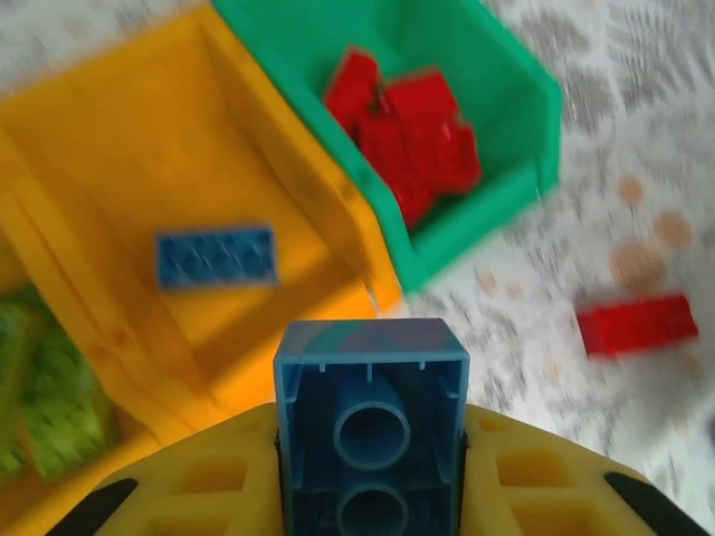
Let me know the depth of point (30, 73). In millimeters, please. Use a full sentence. Measured from the camera, point (30, 73) is 277 mm away.
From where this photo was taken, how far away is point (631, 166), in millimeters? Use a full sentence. Point (631, 166) has a depth from the camera of 309 mm.
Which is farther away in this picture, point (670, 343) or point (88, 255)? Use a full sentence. Between point (670, 343) and point (88, 255), the more distant from the lens is point (670, 343).
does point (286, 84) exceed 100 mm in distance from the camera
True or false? true
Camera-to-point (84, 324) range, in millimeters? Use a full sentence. By my estimate, point (84, 324) is 174 mm from the camera.
